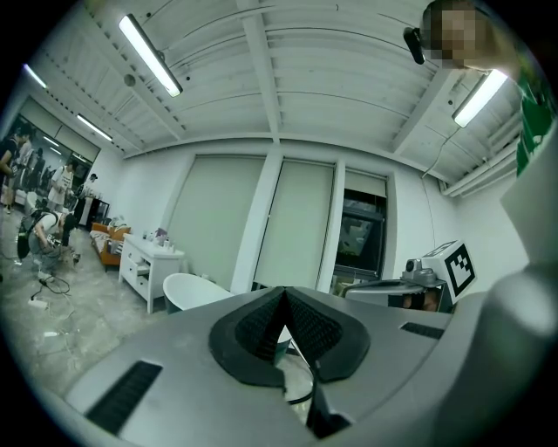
Checking: how far is the point at (198, 210) from my camera right now?

approximately 6.4 ft

Please report the distance between the lens and the bathtub.

approximately 3.8 ft

